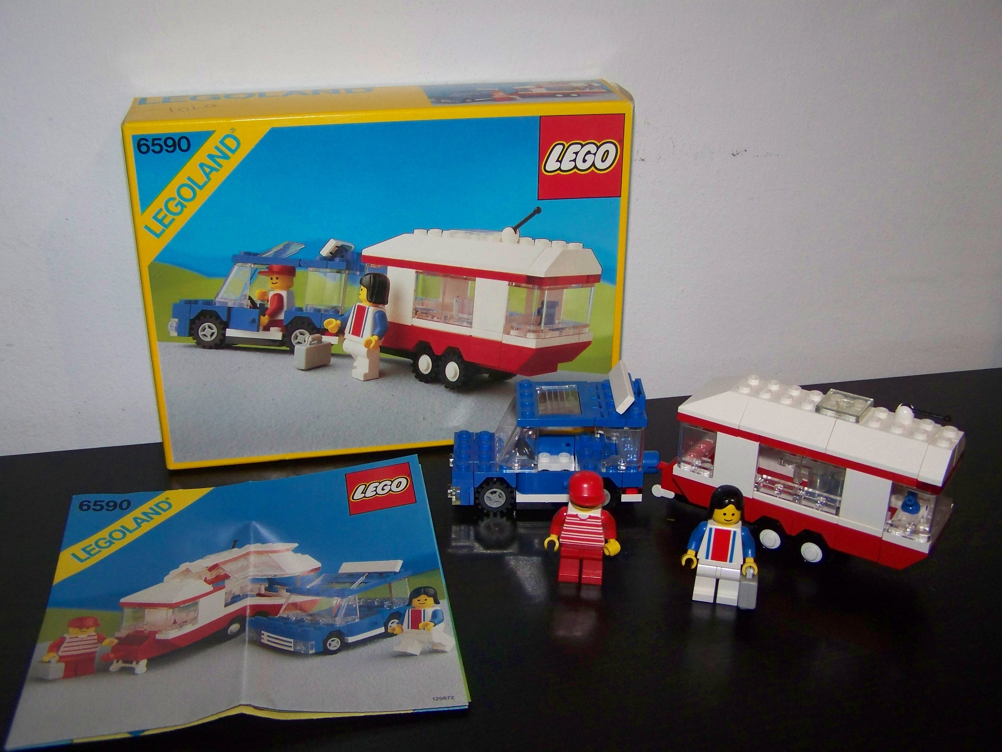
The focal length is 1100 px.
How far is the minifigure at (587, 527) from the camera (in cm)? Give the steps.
Endpoints: (597, 474), (559, 581)
Physical span ≈ 3.9 cm
Span in pixels = √((597 - 559)² + (581 - 474)²) = 114 px
Distance = focal length × physical span / span in pixels = 1100 × 3.9 / 114 = 37.6 cm
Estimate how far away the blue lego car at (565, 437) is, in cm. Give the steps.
Endpoints: (452, 473), (660, 457)
Physical span ≈ 8.1 cm
Span in pixels = √((660 - 452)² + (473 - 457)²) = 209 px
Distance = focal length × physical span / span in pixels = 1100 × 8.1 / 209 = 42.6 cm
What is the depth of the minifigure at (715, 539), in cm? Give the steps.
Endpoints: (721, 485), (721, 604)
Physical span ≈ 4.0 cm
Span in pixels = 604 - 485 = 119 px
Distance = focal length × physical span / span in pixels = 1100 × 4.0 / 119 = 37.0 cm
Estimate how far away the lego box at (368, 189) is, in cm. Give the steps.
Endpoints: (140, 266), (626, 266)
Physical span ≈ 20.5 cm
Span in pixels = 626 - 140 = 486 px
Distance = focal length × physical span / span in pixels = 1100 × 20.5 / 486 = 46.4 cm
